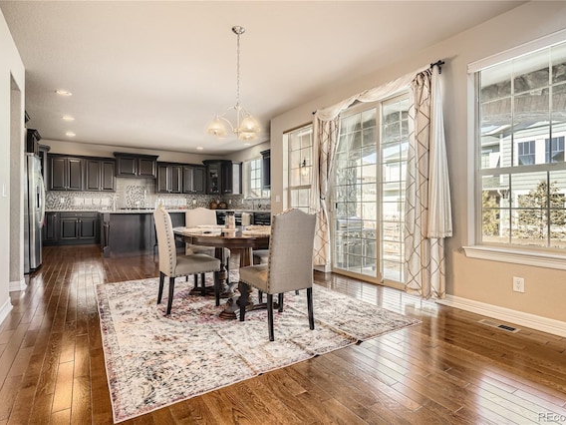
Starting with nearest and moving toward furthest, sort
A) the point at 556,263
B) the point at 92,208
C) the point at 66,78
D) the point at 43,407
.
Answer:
the point at 43,407 → the point at 556,263 → the point at 66,78 → the point at 92,208

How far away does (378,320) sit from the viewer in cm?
282

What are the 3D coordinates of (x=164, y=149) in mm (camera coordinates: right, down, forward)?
(-3380, -1810, 9398)

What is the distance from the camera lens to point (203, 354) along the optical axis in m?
2.17

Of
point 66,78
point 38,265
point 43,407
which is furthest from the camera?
point 38,265

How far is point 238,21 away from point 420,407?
318 centimetres

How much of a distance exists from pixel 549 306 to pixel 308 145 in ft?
12.5

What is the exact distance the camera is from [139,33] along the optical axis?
10.4 ft

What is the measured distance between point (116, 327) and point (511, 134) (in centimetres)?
380

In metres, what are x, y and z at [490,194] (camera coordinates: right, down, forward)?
(1.98, -0.18, 3.14)

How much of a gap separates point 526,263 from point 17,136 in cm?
536

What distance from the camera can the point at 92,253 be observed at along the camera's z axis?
6.75 metres

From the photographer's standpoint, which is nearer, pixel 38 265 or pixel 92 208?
pixel 38 265

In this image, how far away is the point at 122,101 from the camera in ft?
17.2

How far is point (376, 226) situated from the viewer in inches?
167

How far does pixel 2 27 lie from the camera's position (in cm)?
287

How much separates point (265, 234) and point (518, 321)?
2.26 m

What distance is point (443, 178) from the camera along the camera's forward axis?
3237mm

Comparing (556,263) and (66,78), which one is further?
(66,78)

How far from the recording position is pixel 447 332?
8.49ft

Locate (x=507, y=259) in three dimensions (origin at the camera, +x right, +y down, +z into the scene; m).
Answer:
(1.97, 0.42, 2.89)

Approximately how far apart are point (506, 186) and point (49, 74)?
17.5 feet

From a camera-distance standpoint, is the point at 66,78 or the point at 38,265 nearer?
the point at 66,78
